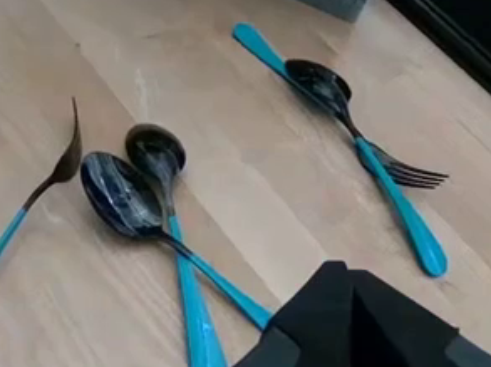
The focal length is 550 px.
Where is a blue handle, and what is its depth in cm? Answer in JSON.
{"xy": [426, 247], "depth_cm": 34.8}
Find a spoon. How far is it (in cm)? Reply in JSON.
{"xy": [151, 143], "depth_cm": 32.3}
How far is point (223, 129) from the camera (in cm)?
36.2
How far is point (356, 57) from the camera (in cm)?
45.9
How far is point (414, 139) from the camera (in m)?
0.417
